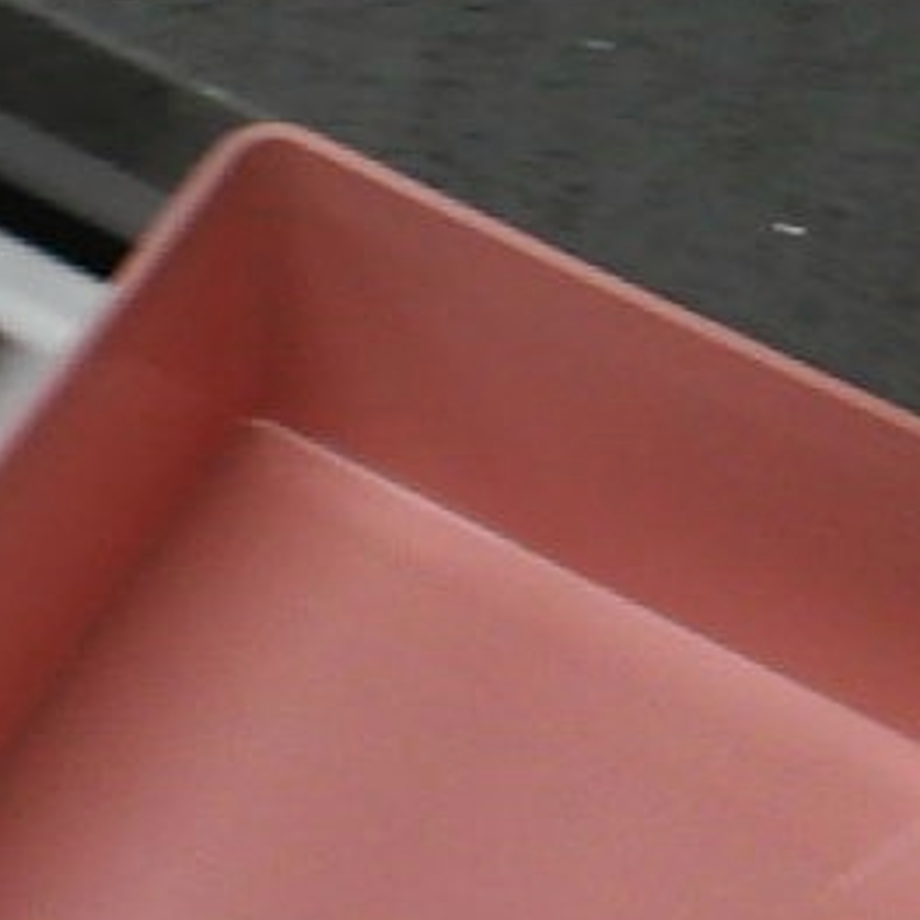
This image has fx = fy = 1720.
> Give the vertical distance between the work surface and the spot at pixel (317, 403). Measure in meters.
0.023 m.
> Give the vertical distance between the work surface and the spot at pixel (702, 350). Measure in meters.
0.102 m.
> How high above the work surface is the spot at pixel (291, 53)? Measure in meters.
0.097 m.
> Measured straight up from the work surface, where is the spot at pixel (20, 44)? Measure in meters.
0.086 m.
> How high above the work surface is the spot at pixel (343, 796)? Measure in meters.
0.000 m.
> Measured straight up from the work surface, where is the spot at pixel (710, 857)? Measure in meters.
0.000 m.
